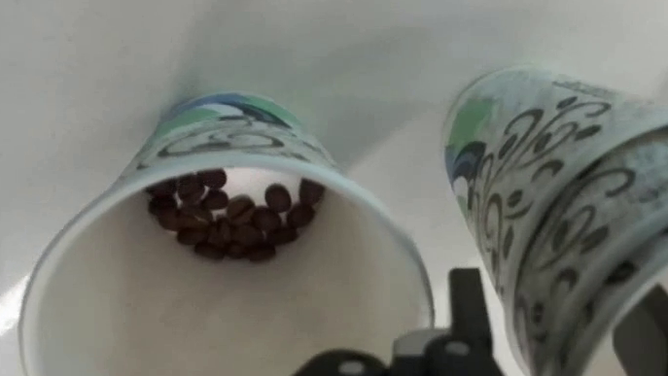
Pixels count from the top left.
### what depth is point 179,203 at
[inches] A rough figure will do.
10 inches.

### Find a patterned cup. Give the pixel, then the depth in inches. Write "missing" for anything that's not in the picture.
217,333, 9 inches

